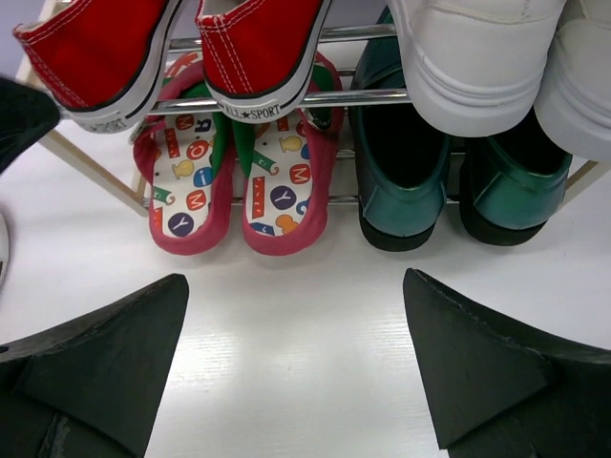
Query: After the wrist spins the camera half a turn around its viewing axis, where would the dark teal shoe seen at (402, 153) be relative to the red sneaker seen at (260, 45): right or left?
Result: left
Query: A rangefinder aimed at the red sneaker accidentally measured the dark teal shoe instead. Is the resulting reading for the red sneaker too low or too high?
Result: too high
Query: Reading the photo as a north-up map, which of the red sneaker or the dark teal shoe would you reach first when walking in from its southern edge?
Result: the dark teal shoe
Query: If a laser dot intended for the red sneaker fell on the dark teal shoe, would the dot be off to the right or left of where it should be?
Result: right
